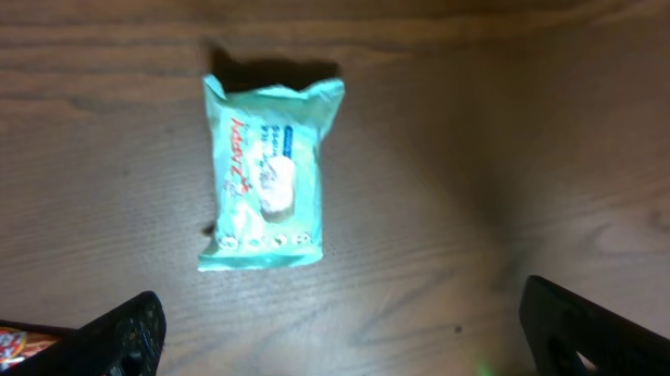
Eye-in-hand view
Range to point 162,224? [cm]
~23.4 cm
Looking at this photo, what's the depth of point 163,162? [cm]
~22.0 cm
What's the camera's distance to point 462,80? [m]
~0.249 m
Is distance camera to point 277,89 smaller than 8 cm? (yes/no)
no
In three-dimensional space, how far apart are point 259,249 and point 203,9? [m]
~0.144 m
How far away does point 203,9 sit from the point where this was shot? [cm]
~19.7 cm
